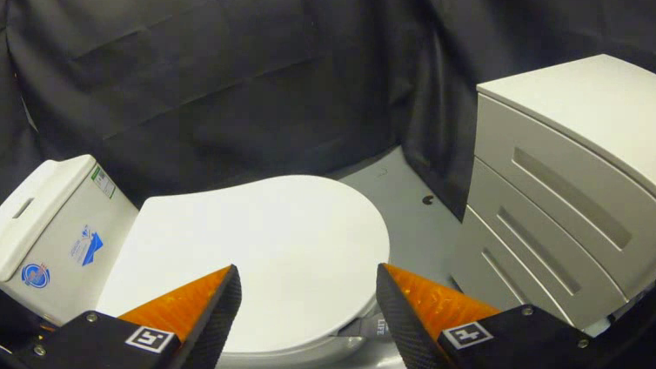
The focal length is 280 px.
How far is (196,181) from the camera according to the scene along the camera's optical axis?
1.138 meters

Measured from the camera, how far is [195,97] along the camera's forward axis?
37.59 inches

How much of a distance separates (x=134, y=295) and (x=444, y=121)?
106.7cm

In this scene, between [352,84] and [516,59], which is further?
[352,84]

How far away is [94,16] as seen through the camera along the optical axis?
2.068 ft

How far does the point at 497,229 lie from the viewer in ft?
1.173

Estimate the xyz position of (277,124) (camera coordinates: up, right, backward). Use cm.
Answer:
(27.3, -20.1, -111.0)

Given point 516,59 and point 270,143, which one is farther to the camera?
point 270,143

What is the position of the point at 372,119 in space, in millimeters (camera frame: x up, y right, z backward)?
(331, 204, -1241)

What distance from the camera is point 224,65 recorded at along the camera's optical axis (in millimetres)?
927

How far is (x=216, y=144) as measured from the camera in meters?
1.077

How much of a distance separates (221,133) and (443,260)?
3.149ft

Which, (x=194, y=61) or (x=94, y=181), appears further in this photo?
(x=194, y=61)

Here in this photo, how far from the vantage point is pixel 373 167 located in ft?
4.092

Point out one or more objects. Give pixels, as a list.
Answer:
- white cistern (48, 235)
- white drawer cabinet (583, 175)

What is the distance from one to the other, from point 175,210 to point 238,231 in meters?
0.147

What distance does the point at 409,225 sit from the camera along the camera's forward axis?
37.55 inches

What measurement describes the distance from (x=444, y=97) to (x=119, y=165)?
1.342 meters
